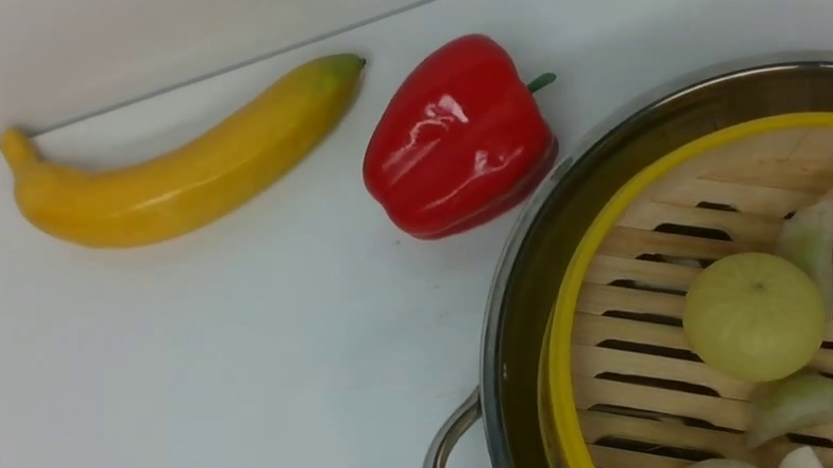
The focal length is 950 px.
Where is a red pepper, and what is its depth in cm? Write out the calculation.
Pixel: (462, 152)
Edge pixels: (410, 234), (513, 62)
Size in pixels = sqrt((513 - 410)^2 + (234 - 62)^2) = 200 px
Actual size ≈ 8.9 cm
Depth = focal length * actual size / size in pixels = 950 * 8.9 / 200 = 42.3 cm
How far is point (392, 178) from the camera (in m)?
0.427
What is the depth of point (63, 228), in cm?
45.5
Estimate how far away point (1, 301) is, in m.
0.474
